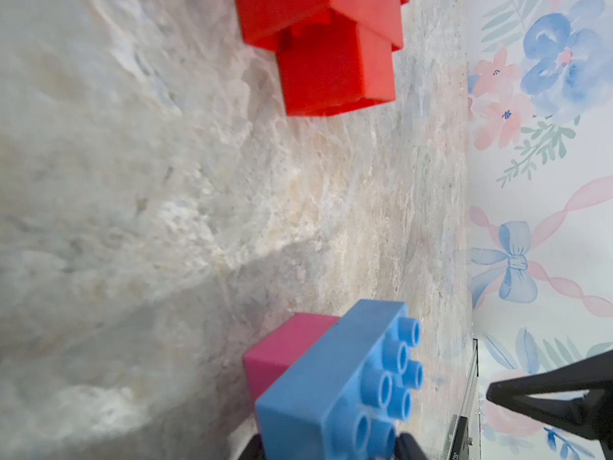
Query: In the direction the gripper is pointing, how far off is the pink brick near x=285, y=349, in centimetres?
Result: 1.4 centimetres
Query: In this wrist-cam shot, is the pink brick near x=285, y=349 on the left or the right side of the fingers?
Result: left
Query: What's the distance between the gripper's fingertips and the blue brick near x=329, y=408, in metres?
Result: 0.030 metres
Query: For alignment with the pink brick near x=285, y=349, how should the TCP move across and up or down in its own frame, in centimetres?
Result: left by 1.4 centimetres / up by 2.1 centimetres
